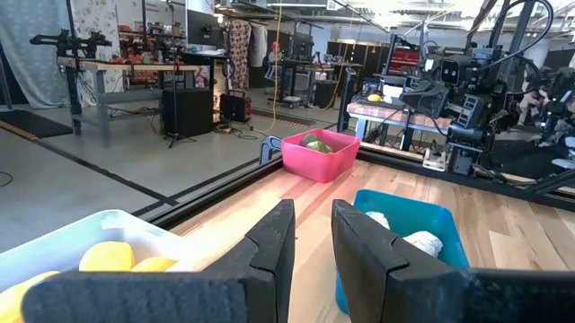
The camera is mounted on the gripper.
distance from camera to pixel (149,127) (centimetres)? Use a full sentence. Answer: The distance from the camera to pixel (149,127) is 394 centimetres.
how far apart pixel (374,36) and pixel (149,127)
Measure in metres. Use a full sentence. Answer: A straight line from pixel (374,36) to pixel (149,127) would be 3.73 metres long.
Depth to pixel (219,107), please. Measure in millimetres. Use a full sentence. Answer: Pixel (219,107) is at a depth of 4609 millimetres.
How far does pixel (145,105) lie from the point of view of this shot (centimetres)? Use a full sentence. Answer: Looking through the camera, pixel (145,105) is about 401 centimetres away.
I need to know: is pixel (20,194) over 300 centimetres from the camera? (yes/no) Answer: no
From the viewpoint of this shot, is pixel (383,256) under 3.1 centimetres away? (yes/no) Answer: no
